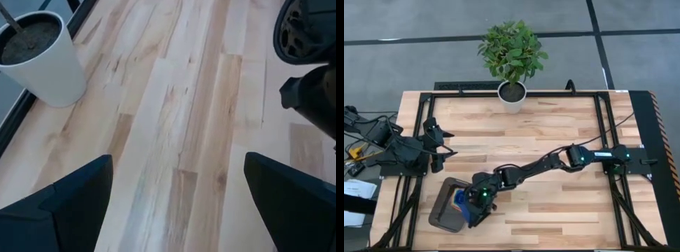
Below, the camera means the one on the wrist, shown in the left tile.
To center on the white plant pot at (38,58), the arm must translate left.
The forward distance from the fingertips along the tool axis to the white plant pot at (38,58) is 0.279 m.
